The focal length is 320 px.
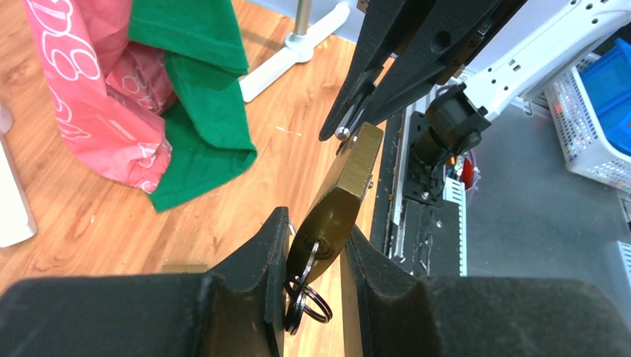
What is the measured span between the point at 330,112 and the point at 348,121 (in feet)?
0.036

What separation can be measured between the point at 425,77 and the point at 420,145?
40.3 centimetres

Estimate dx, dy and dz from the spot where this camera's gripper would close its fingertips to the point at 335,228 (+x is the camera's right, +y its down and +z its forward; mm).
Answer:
(5, -4, -47)

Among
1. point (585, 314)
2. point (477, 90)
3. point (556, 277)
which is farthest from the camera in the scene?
point (556, 277)

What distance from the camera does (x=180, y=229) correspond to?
408 mm

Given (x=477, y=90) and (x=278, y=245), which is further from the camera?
(x=477, y=90)

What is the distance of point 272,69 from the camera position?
0.561m

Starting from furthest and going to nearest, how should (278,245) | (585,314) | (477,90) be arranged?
(477,90), (278,245), (585,314)

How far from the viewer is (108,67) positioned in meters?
0.325

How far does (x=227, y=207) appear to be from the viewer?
44.0 centimetres

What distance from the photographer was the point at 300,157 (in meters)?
0.513

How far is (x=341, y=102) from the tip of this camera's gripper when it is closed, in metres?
0.066

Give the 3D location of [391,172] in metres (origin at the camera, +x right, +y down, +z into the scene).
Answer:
(0.122, -0.017, 0.555)

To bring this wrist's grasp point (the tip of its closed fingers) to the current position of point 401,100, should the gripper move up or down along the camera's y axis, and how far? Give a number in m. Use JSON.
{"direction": "up", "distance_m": 0.068}

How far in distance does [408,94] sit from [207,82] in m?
0.228

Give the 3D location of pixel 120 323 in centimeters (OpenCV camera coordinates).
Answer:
(-2.0, 1.4, 3.2)

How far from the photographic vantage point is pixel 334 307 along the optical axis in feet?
1.359

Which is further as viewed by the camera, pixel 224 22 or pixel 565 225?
pixel 565 225

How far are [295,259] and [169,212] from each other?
374 millimetres

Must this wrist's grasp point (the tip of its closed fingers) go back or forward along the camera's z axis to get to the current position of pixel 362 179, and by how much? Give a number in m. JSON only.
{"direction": "back", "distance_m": 0.052}

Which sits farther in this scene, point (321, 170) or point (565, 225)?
point (565, 225)

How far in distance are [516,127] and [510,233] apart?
280 millimetres

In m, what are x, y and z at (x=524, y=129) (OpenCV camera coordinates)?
(0.453, -0.116, 0.708)

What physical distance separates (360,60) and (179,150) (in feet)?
1.209

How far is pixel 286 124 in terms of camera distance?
53.6 cm

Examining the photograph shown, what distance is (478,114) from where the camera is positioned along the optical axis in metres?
0.443

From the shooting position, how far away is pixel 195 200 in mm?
432
